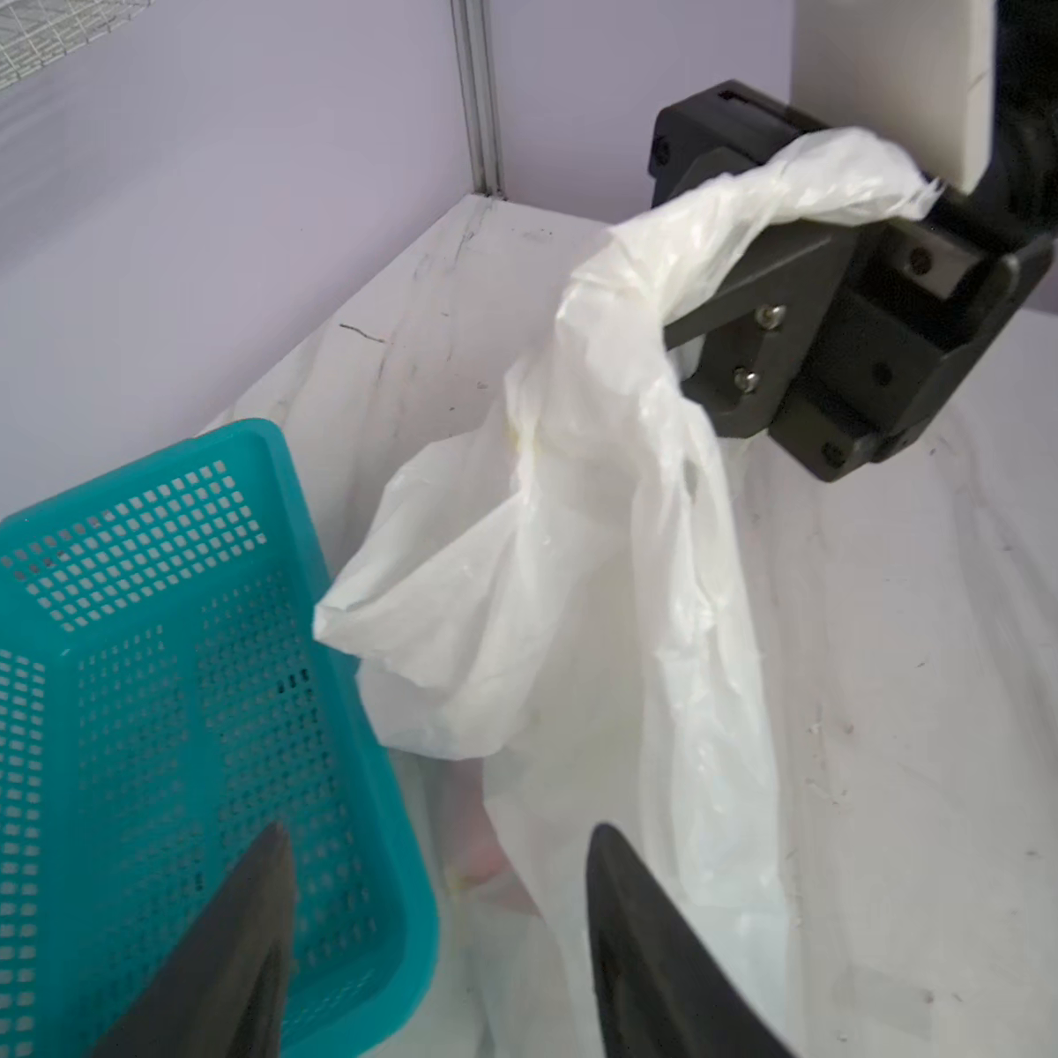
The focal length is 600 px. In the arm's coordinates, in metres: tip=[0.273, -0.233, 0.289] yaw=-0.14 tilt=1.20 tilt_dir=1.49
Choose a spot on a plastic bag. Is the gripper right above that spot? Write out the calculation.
Plastic bag: at (539, 597)
Where the gripper would land: (523, 1017)
Error right in the image: about 0.021 m
Error up in the image: about 0.047 m
Image right, in the arm's axes = (cos(yaw), sin(yaw)) = (cos(-0.14), sin(-0.14)) = (0.990, -0.140)
Image up, in the arm's axes = (-sin(yaw), cos(yaw)) = (0.140, 0.990)
Move = error right * image right + error up * image up = 0.021 * (0.990, -0.140) + 0.047 * (0.140, 0.990) = (0.027, 0.044) m
New position = tip + move = (0.273, -0.233) + (0.027, 0.044) = (0.300, -0.189) m
Length of the move = sqrt(0.027^2 + 0.044^2) = 0.052 m
Lined up (within 0.02 m)? 0.052 >= 0.02, so no
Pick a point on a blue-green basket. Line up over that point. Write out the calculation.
Blue-green basket: at (121, 711)
Where the gripper would land: (523, 1017)
Error right in the image: about -0.272 m
Error up in the image: about 0.170 m
Image right, in the arm's axes = (cos(yaw), sin(yaw)) = (cos(-0.14), sin(-0.14)) = (0.990, -0.140)
Image up, in the arm's axes = (-sin(yaw), cos(yaw)) = (0.140, 0.990)
Move = error right * image right + error up * image up = -0.272 * (0.990, -0.140) + 0.170 * (0.140, 0.990) = (-0.245, 0.206) m
New position = tip + move = (0.273, -0.233) + (-0.245, 0.206) = (0.028, -0.027) m
Length of the move = sqrt((-0.245)^2 + 0.206^2) = 0.320 m
Lined up before moving (within 0.02 m)? 0.320 >= 0.02, so no
